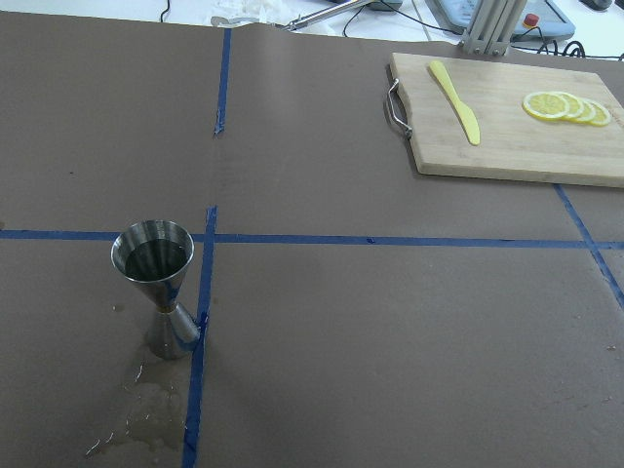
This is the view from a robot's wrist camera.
Which is more close to camera, pixel <373, 171> or pixel <536, 290>?
Pixel <536, 290>
Say the depth of pixel <535, 410>. Use mm.
Approximately 362 millimetres
I'm trying to tell which is farther from the camera, pixel <126, 51> or pixel <616, 17>.
Pixel <616, 17>
How far from the camera would you say pixel <308, 370> is (mm)?
Approximately 361 millimetres
